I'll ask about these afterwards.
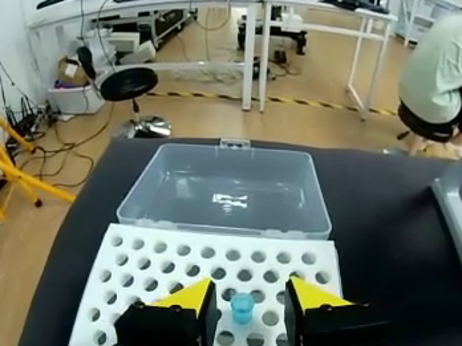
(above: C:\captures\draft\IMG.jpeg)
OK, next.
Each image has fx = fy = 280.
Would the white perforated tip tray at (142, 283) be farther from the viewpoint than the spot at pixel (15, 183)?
no
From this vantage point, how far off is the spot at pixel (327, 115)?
about 1.77 m
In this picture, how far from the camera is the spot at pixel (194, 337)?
about 0.07 m
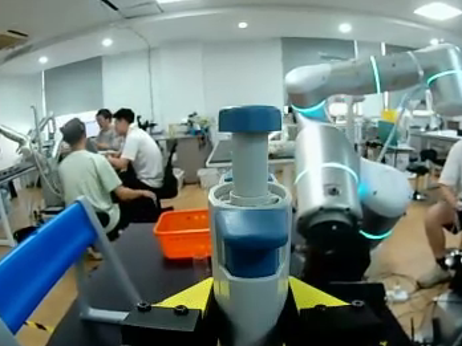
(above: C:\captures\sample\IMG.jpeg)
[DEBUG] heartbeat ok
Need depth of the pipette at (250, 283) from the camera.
about 0.08 m
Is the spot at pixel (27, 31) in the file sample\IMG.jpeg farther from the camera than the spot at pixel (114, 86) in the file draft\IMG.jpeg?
yes
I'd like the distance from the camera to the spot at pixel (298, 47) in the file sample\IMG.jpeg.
about 5.29 m
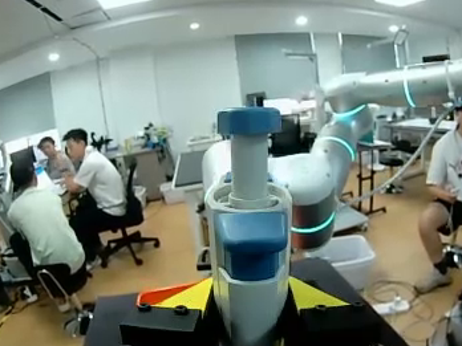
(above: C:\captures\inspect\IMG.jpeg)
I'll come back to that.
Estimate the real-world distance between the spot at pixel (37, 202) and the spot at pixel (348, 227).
about 2.32 m
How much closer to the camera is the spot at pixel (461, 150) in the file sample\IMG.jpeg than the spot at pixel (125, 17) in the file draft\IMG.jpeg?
1.06 m
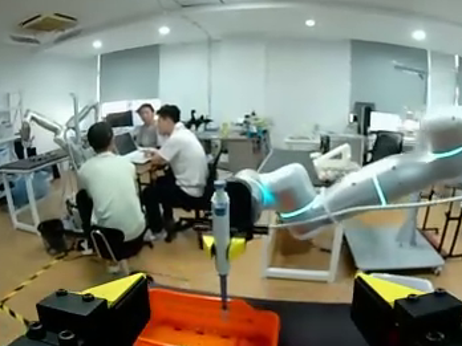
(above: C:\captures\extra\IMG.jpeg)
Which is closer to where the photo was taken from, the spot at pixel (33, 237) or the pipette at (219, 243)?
the pipette at (219, 243)
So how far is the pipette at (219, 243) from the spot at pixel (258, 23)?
about 4.37 m
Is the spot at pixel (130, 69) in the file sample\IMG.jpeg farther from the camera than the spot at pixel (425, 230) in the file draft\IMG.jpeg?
yes
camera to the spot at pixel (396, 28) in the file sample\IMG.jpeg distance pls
about 3.96 m
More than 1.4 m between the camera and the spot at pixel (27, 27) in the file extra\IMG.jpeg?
yes
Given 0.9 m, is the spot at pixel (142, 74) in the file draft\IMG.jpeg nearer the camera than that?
no
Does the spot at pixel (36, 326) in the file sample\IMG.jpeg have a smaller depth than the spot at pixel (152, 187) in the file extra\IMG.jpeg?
yes
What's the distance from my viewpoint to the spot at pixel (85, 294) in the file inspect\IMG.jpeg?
about 1.90 m
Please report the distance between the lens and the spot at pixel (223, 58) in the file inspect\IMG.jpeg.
about 5.13 m
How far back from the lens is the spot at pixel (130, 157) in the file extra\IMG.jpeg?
about 2.53 m
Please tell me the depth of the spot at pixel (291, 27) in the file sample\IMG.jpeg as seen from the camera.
about 4.48 m
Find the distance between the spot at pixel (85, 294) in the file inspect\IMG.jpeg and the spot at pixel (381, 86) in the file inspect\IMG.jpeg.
about 2.35 m
